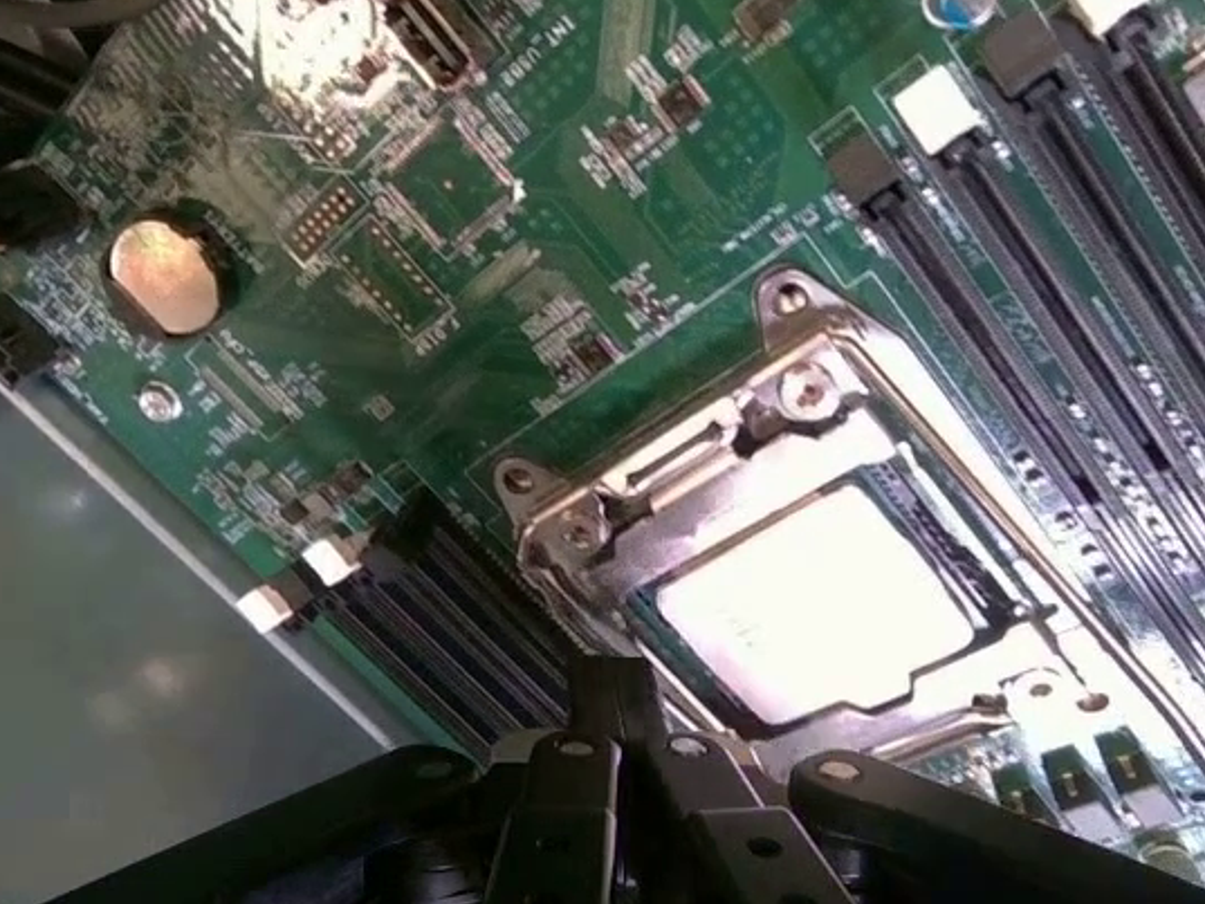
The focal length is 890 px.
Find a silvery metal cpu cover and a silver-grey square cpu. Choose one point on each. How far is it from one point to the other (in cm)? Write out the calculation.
Silvery metal cpu cover: at (584, 534), depth ≈ 15.5 cm
Silver-grey square cpu: at (817, 591), depth ≈ 14.8 cm
Gap across the image ≈ 4.0 cm
Depth gap = 15.5 - 14.8 = 0.7 cm
Straight-line distance = √(gap across the image² + depth gap²) = √(4.0² + 0.7²) = 4.1 cm
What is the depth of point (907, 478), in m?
0.138
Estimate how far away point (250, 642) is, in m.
0.178
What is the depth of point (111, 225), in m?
0.151
